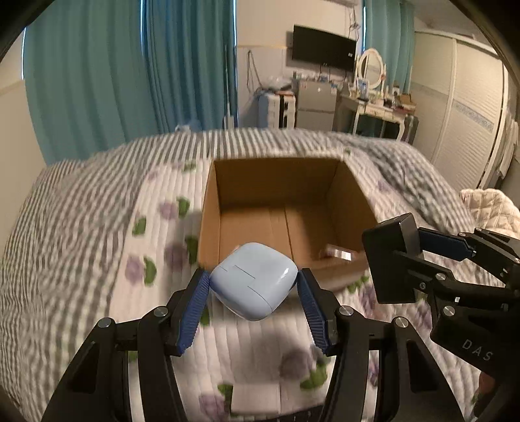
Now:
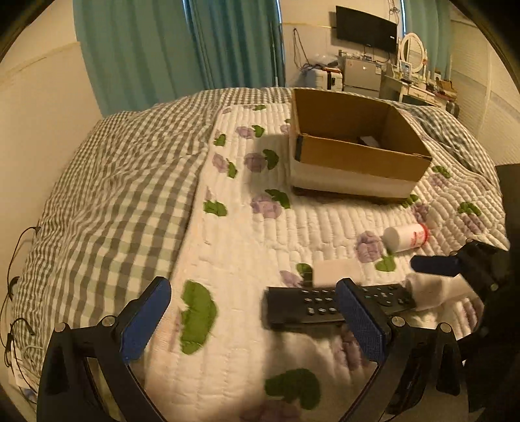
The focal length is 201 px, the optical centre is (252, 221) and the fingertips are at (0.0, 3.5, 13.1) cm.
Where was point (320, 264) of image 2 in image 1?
[239, 389]
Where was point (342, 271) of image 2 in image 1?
[263, 395]
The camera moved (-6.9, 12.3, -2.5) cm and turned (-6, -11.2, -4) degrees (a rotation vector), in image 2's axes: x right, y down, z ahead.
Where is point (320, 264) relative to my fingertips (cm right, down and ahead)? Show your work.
In image 1: (239, 389)
Lens distortion: too large to triangulate
Depth by eye ≈ 21.0 cm
Right of the camera ≈ 7.5 cm
Down from the camera ≈ 4.7 cm
Offset = (right, down, depth) - fingertips = (7.5, 4.7, 21.0) - (0.0, 3.5, 13.1) = (7.5, 1.2, 7.9) cm
Between the fingers? no
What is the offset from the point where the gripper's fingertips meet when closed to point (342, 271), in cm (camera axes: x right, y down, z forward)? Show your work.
In image 1: (263, 395)
Lens distortion: too large to triangulate
Depth by eye ≈ 19.8 cm
Right of the camera ≈ 9.8 cm
Down from the camera ≈ 5.3 cm
Offset = (right, down, depth) - fingertips = (9.8, 5.3, 19.8) - (0.0, 3.5, 13.1) = (9.8, 1.8, 6.7) cm
Between the fingers? no
